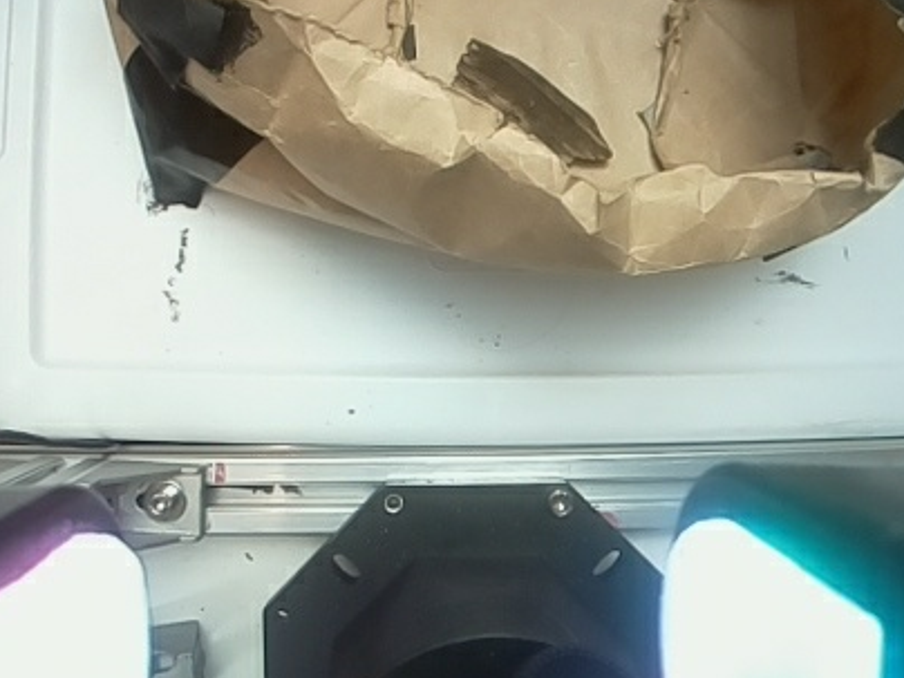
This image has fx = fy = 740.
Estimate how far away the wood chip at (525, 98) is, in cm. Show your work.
Physical span ≈ 6.9 cm
Edges: (462, 56), (610, 156)
Span in the image = √((610 - 462)² + (156 - 56)²) = 179 px
Depth = focal length · physical span / span in the image = 740 · 6.9 / 179 = 28.5 cm
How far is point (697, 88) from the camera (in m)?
0.288
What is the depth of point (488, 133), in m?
0.186
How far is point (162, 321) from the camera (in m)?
0.288
